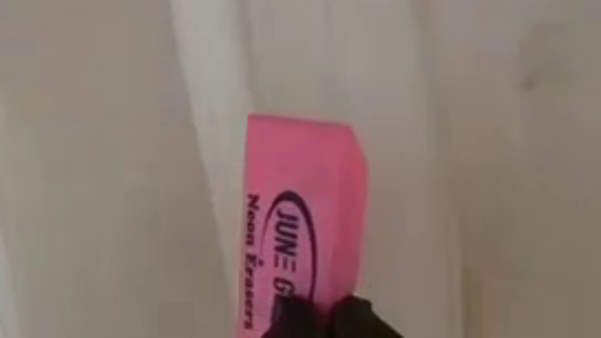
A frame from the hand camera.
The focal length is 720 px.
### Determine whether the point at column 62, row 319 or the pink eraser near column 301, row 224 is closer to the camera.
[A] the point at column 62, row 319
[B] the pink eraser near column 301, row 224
B

